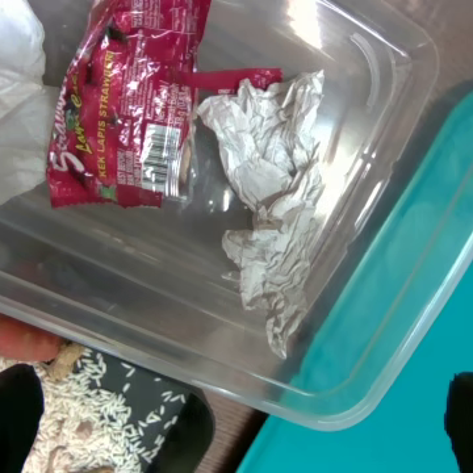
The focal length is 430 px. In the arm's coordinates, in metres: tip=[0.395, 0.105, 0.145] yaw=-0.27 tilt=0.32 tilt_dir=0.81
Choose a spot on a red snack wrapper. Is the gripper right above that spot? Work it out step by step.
Red snack wrapper: at (132, 83)
Where the gripper would land: (203, 253)
Gap right in the image: about -0.034 m
Gap up in the image: about 0.085 m
Image right, in the arm's axes = (cos(yaw), sin(yaw)) = (cos(-0.27), sin(-0.27)) = (0.964, -0.267)
Image up, in the arm's axes = (-sin(yaw), cos(yaw)) = (0.267, 0.964)
Move = gap right * image right + gap up * image up = -0.034 * (0.964, -0.267) + 0.085 * (0.267, 0.964) = (-0.010, 0.091) m
New position = tip + move = (0.395, 0.105) + (-0.010, 0.091) = (0.385, 0.196) m
Length of the move = sqrt((-0.010)^2 + 0.091^2) = 0.092 m
Lined up (within 0.02 m)? 0.092 >= 0.02, so no
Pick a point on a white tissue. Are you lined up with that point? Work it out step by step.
White tissue: at (260, 120)
Where the gripper would land: (203, 253)
Gap right in the image: about 0.027 m
Gap up in the image: about 0.070 m
Image right, in the arm's axes = (cos(yaw), sin(yaw)) = (cos(-0.27), sin(-0.27)) = (0.964, -0.267)
Image up, in the arm's axes = (-sin(yaw), cos(yaw)) = (0.267, 0.964)
Move = gap right * image right + gap up * image up = 0.027 * (0.964, -0.267) + 0.070 * (0.267, 0.964) = (0.045, 0.060) m
New position = tip + move = (0.395, 0.105) + (0.045, 0.060) = (0.440, 0.165) m
Length of the move = sqrt(0.045^2 + 0.060^2) = 0.075 m
Lined up (within 0.02 m)? 0.075 >= 0.02, so no
